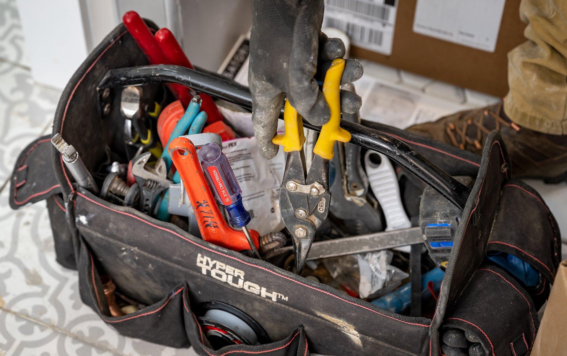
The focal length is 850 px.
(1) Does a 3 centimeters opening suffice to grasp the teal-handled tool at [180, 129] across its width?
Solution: no
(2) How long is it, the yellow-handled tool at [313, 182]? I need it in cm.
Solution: Looks like 24 centimeters.
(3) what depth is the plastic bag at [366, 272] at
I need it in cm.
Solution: The camera is 109 centimeters from the plastic bag at [366, 272].
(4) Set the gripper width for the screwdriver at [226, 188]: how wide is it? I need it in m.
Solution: Something like 0.03 meters.
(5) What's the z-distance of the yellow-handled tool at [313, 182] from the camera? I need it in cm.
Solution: 93 centimeters or so.
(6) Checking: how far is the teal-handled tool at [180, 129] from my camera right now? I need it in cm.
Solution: 104 centimeters from the camera.
